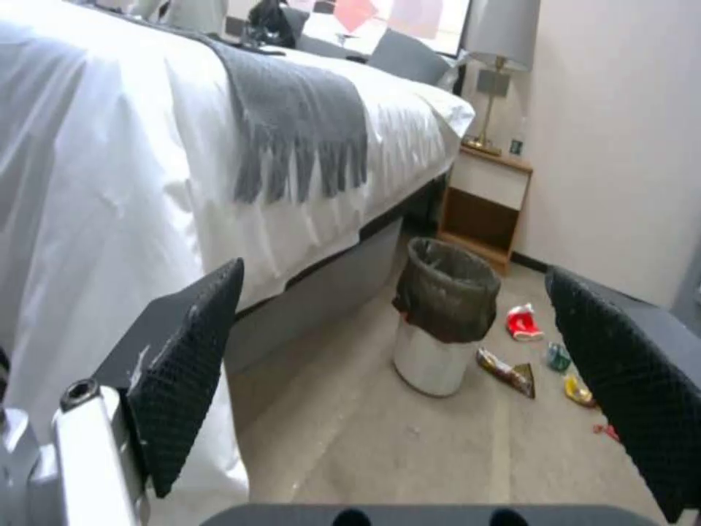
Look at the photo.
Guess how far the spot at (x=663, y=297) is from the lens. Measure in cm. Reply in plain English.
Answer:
Measured from the camera, the spot at (x=663, y=297) is 180.2 centimeters away.
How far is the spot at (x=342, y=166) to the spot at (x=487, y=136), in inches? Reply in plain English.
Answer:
The 3D distance between the spot at (x=342, y=166) and the spot at (x=487, y=136) comes to 58.4 inches.
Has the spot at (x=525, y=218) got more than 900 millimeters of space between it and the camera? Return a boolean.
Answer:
True
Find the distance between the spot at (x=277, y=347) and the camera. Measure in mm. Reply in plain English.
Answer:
From the viewpoint of this photo, the spot at (x=277, y=347) is 902 millimeters away.
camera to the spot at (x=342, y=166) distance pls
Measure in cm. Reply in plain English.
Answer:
The camera is separated from the spot at (x=342, y=166) by 76.3 centimeters.
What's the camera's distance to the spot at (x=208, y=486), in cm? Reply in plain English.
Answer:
From the lens, the spot at (x=208, y=486) is about 34.9 centimeters away.
